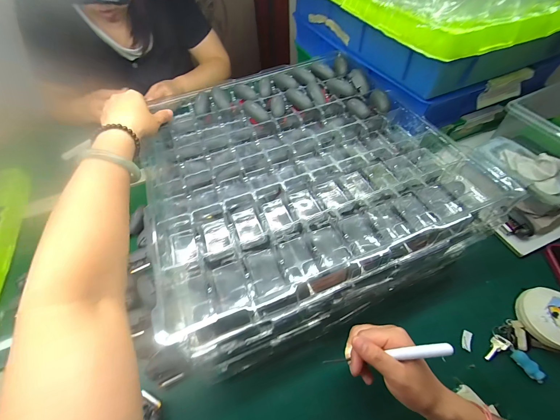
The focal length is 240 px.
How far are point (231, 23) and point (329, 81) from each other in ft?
4.400

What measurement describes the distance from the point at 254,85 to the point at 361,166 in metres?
0.294

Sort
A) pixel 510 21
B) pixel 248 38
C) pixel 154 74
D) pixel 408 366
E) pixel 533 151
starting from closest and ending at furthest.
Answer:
1. pixel 408 366
2. pixel 510 21
3. pixel 533 151
4. pixel 154 74
5. pixel 248 38

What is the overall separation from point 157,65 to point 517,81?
868mm

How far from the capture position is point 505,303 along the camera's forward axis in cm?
36.8

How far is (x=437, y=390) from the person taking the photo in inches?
9.71

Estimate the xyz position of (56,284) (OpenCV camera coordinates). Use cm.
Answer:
(-17.4, 5.8, 18.6)

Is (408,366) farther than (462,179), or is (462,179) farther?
(462,179)

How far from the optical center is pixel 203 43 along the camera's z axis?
0.720 meters

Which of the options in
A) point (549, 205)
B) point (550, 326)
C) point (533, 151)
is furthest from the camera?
point (533, 151)

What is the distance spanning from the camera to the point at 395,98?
1.451 ft

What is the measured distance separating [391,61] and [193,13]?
1.972 feet

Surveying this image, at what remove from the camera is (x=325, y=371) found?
1.176 feet

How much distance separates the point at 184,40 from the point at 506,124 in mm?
838

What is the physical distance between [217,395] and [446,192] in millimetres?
442

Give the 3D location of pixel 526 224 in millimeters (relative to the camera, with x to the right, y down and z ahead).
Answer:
(417, 25, 405)

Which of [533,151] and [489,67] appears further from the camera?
[533,151]

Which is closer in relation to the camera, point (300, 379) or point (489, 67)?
point (300, 379)

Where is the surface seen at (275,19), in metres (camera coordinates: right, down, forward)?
(-0.025, -1.060, 1.334)

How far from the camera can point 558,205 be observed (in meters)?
0.382

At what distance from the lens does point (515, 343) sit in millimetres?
335

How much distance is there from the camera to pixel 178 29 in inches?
26.80

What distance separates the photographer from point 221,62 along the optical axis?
0.748 meters
